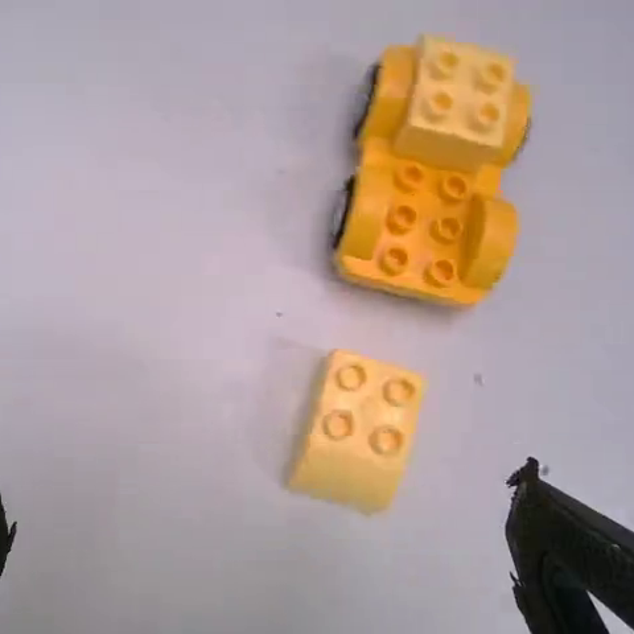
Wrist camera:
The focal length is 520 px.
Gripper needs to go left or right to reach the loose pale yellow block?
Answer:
Looks like right.
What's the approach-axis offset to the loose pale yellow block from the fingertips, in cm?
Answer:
Roughly 6.2 centimetres.
